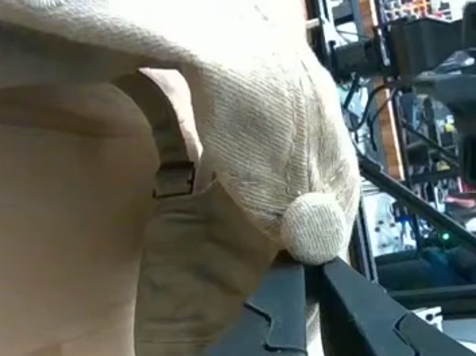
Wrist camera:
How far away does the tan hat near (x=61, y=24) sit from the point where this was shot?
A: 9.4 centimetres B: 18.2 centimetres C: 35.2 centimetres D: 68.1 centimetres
A
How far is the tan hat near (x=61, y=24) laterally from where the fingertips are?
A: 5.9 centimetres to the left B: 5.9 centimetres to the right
A
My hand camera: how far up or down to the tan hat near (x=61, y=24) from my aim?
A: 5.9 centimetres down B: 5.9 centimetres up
B
